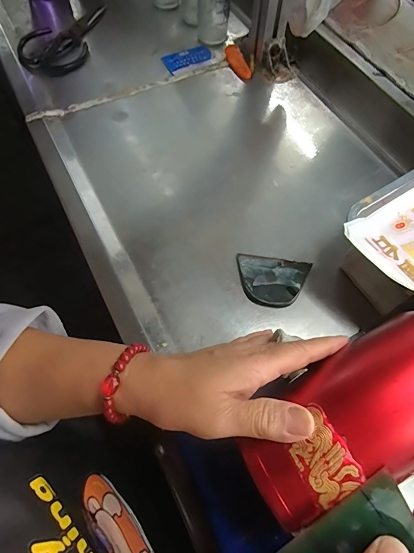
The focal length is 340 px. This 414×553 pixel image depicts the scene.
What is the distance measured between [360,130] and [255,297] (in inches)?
14.61

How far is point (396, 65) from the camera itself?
0.54m

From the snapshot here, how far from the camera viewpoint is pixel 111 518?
0.961ft

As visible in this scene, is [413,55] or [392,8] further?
[392,8]

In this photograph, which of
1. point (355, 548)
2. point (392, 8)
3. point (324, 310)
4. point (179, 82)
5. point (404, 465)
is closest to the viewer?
point (355, 548)

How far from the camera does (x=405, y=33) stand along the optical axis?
57.8 cm

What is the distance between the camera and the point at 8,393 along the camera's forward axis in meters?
0.25

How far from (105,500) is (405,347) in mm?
276

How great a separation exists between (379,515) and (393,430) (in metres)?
0.05

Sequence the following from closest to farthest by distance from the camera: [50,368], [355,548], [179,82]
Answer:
[355,548] → [50,368] → [179,82]

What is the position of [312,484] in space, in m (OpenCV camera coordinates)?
(0.061, 0.120, 0.197)

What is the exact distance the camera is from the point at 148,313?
36.3 cm

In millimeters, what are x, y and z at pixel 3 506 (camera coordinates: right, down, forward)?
(-114, 129, 192)

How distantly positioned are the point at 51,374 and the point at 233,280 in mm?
211

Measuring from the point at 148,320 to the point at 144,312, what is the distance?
0.01 meters

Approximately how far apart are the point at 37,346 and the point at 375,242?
31.9cm

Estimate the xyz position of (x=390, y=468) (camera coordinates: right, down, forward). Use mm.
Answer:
(111, 116, 206)

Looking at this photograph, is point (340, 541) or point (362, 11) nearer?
point (340, 541)

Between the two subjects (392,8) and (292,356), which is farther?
(392,8)

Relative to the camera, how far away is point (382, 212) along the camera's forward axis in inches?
14.48

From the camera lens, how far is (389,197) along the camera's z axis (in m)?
0.37

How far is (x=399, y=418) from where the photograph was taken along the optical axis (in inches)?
8.42

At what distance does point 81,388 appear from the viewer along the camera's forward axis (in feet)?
0.76
